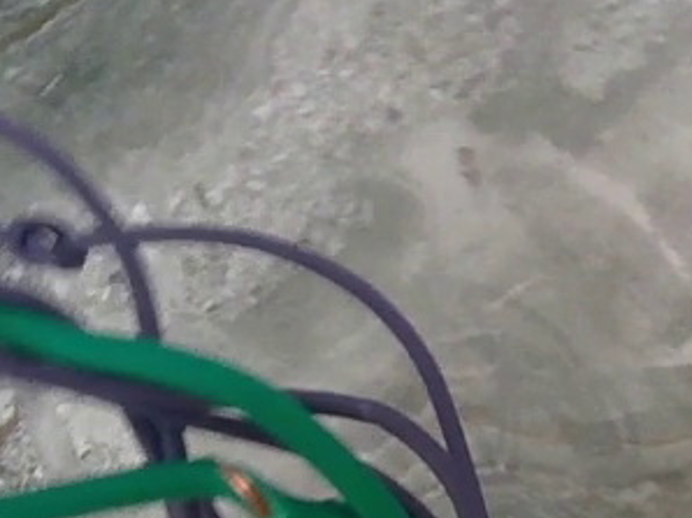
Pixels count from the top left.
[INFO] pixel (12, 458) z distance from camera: 14.5 centimetres
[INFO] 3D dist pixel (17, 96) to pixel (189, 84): 3.1 centimetres
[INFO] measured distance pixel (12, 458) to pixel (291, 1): 8.1 centimetres
